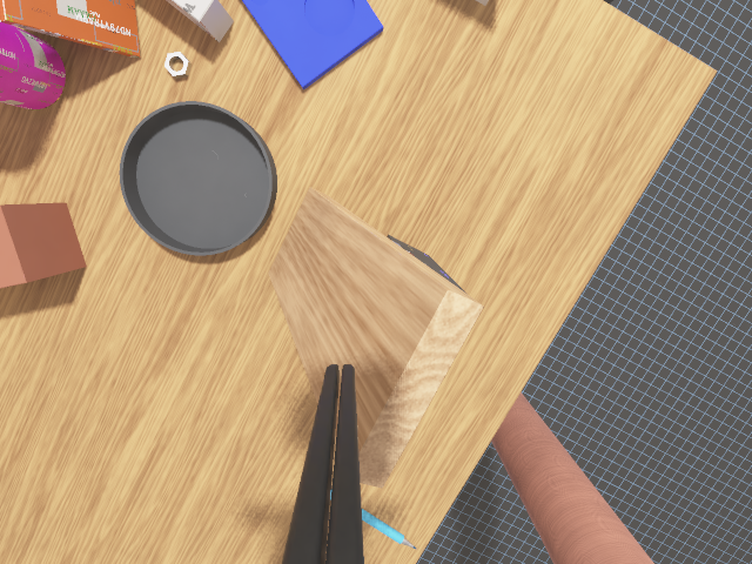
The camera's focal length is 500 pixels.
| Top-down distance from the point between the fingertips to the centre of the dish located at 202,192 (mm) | 131 millimeters |
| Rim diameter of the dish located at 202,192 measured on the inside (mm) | 108 millimeters |
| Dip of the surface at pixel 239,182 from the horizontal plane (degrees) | 0 deg |
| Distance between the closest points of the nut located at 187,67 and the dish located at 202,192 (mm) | 23 millimeters |
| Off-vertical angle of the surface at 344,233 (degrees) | 19 deg |
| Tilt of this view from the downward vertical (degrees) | 10 deg |
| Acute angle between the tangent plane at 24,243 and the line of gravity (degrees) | 0 deg |
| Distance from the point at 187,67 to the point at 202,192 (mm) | 92 millimeters |
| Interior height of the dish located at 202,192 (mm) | 22 millimeters |
